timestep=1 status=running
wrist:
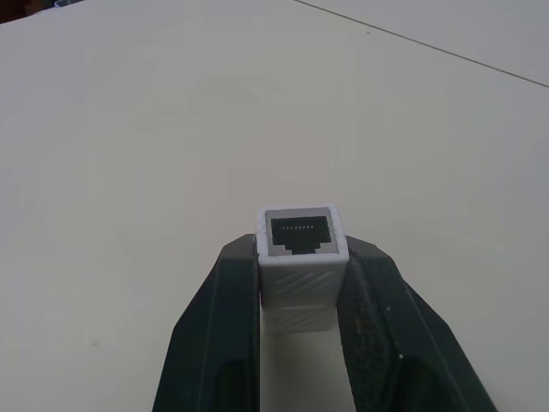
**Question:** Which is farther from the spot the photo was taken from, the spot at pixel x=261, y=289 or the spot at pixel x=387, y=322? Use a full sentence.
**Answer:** Checking the spot at pixel x=261, y=289 against the spot at pixel x=387, y=322, the farther from the camera turns out to be the spot at pixel x=261, y=289.

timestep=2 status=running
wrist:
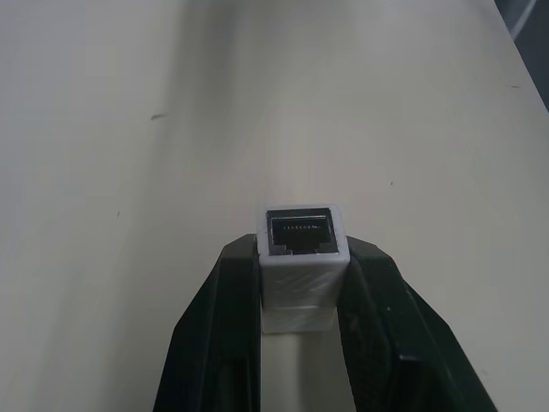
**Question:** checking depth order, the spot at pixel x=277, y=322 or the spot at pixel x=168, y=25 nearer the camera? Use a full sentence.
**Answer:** Of the spot at pixel x=277, y=322 and the spot at pixel x=168, y=25, the lower depth value goes to the spot at pixel x=277, y=322.

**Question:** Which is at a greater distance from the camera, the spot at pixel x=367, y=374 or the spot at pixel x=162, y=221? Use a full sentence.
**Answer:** Of the pair the spot at pixel x=367, y=374 and the spot at pixel x=162, y=221, the one farther out is the spot at pixel x=162, y=221.

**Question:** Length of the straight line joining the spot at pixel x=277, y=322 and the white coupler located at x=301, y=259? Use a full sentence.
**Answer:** The spot at pixel x=277, y=322 and the white coupler located at x=301, y=259 are 1.0 inches apart.

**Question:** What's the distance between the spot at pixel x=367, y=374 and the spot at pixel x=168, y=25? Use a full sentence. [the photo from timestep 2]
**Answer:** The distance of the spot at pixel x=367, y=374 from the spot at pixel x=168, y=25 is about 7.2 inches.

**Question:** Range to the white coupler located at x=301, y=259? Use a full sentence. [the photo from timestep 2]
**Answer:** In camera coordinates, the white coupler located at x=301, y=259 has a depth of 3.1 inches.

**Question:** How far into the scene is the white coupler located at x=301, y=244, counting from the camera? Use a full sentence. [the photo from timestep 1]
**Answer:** The distance from the camera to the white coupler located at x=301, y=244 is 3.2 inches.

